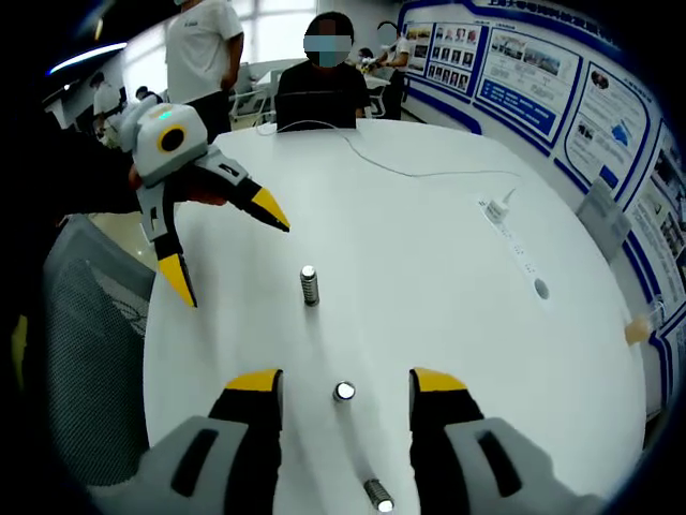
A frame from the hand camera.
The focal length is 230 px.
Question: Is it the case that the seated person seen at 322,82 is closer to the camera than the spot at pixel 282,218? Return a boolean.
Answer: False

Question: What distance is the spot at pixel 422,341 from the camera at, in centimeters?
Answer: 22.5 centimeters

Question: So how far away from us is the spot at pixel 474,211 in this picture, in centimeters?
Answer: 37.5 centimeters

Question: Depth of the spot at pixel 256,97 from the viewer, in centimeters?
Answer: 176.3 centimeters

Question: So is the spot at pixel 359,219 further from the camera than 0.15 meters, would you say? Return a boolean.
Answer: True

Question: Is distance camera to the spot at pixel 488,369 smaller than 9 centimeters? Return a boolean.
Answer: False

